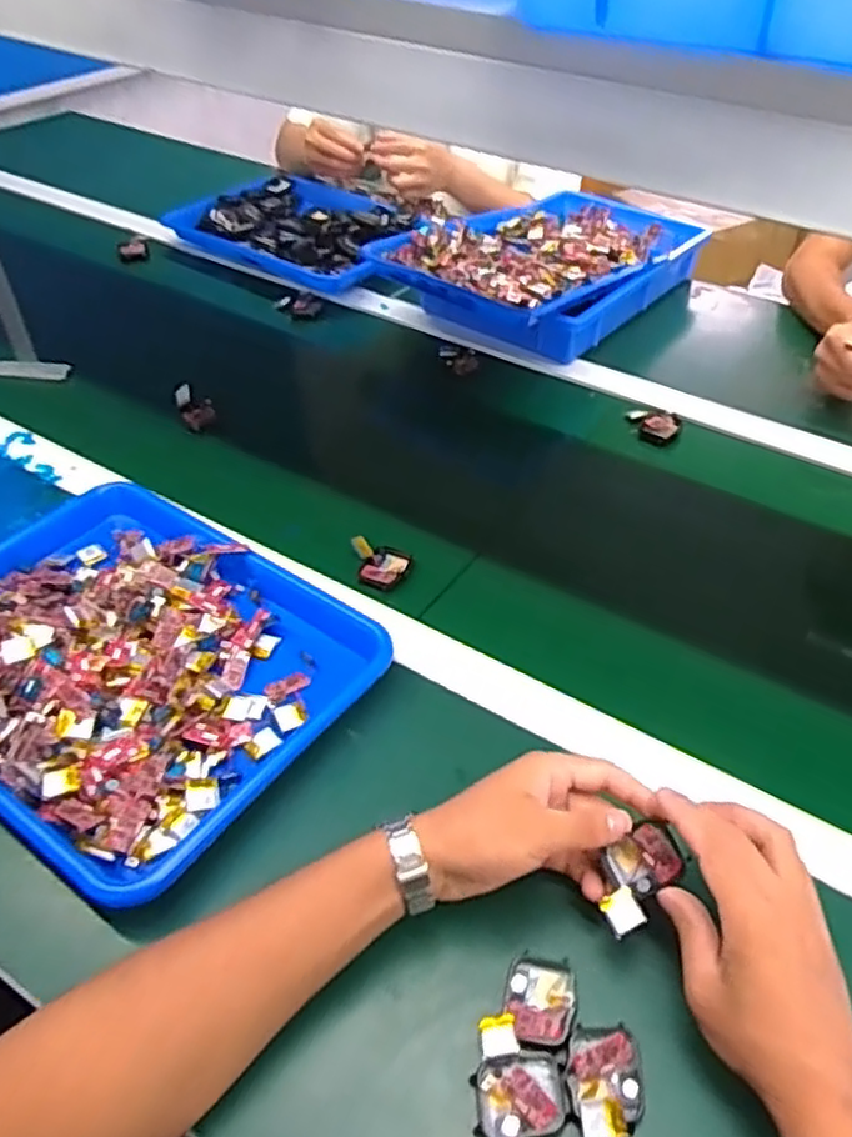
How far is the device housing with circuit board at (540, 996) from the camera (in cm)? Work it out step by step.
Edge pixels: (538, 958), (538, 1048)
Real size ≈ 5.0 cm
Size in pixels = 1048 - 958 = 90 px
Focal length ≈ 810 px
Depth = focal length × real size / size in pixels = 810 × 5.0 / 90 = 45.0 cm
